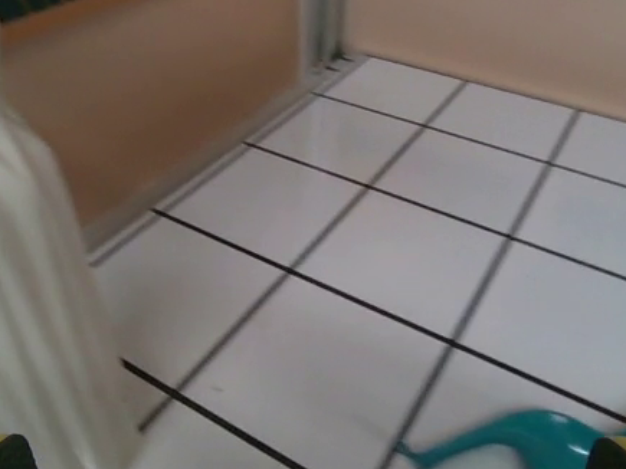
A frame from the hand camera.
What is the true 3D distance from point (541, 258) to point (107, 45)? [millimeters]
Close to 318 mm.
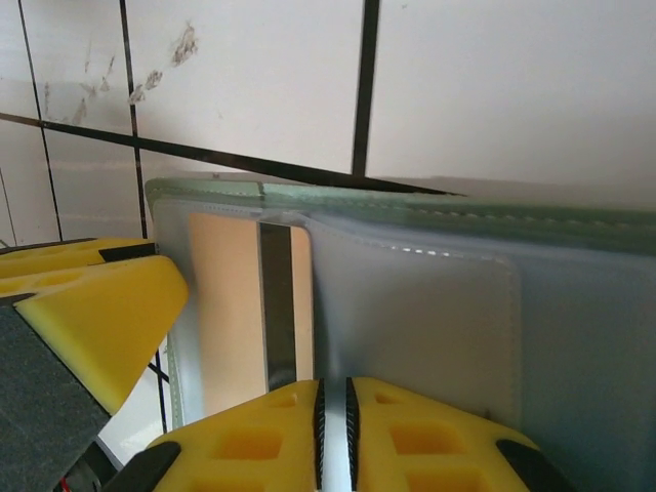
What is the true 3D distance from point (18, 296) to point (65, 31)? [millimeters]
Close to 129 mm.
